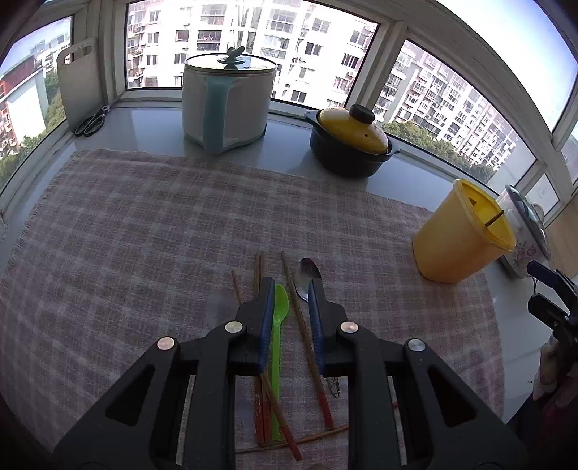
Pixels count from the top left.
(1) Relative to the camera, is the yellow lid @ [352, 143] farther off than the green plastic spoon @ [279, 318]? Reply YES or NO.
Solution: YES
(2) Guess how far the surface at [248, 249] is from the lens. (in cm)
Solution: 27 centimetres
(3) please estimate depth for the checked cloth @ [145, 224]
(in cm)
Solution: 25 centimetres
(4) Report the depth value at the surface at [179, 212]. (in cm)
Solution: 27 centimetres
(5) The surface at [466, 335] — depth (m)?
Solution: 0.26 metres
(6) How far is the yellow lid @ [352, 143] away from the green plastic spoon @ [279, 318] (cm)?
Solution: 29 centimetres
